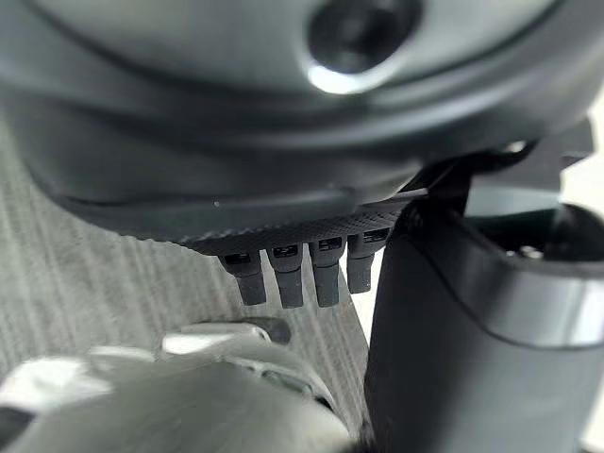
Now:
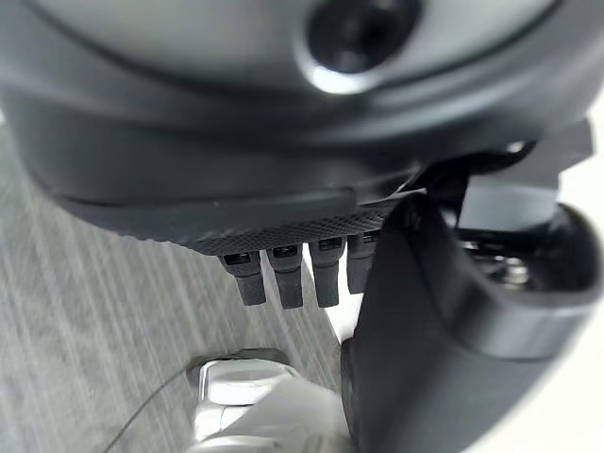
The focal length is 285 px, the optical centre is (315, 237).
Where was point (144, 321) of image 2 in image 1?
[158, 246]
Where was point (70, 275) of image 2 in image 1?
hidden
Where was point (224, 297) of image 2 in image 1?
hidden
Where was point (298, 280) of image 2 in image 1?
on the gripper
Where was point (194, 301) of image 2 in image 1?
hidden
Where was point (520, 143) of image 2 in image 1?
on the gripper
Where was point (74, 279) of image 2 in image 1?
hidden
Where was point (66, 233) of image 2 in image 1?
hidden
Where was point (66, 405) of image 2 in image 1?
[89, 321]
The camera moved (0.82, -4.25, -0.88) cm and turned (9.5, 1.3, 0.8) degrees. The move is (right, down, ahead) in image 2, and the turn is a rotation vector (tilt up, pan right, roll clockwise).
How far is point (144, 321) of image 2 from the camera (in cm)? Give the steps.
In image 1: (158, 246)
Lens distortion: small
Corrected for the turn = (158, 246) rotated by (-9.5, -1.3, -0.8) degrees = (147, 297)
Disparity in y = 297 − 321 = -24 px
Pixels from centre = 297 − 237 = 60 px
Depth = (focal length × move down − pixels from centre × move ahead) ÷ disparity = (285 × (-4.25) − 60 × (-0.88)) ÷ (-24) = (-1211.25 − (-52.8)) ÷ (-24) = -1158.45 ÷ (-24) = 48.3 cm
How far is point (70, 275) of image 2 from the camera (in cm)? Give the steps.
In image 1: hidden, so can't triangulate
Depth by eye ≈ 46.7 cm
